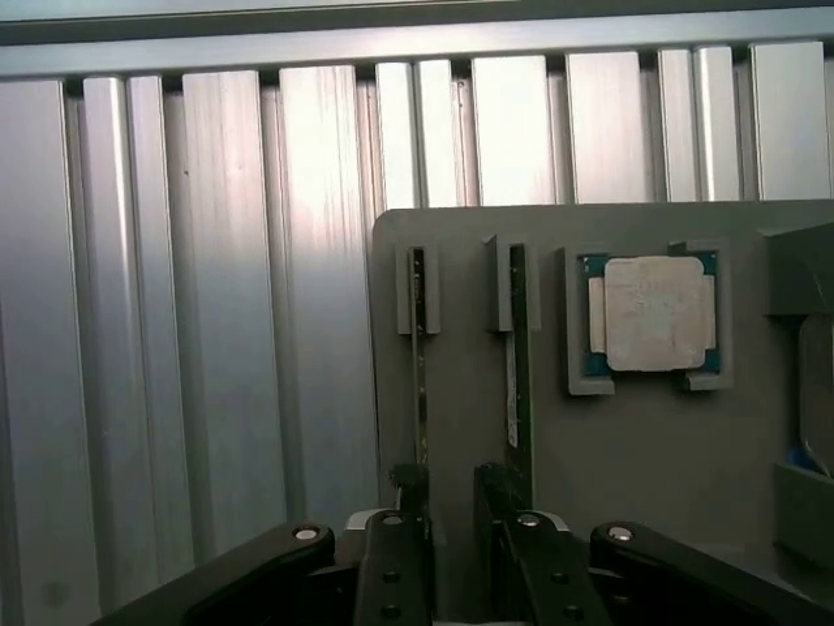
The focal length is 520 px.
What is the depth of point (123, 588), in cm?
21.1
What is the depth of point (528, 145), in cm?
21.4
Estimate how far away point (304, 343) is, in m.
0.212
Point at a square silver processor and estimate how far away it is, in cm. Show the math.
Pixel: (658, 296)
Opposite edges: (658, 257), (658, 371)
Size in the image = 371 - 257 = 114 px
Actual size ≈ 4.3 cm
Depth = focal length * actual size / size in the image = 520 * 4.3 / 114 = 19.6 cm
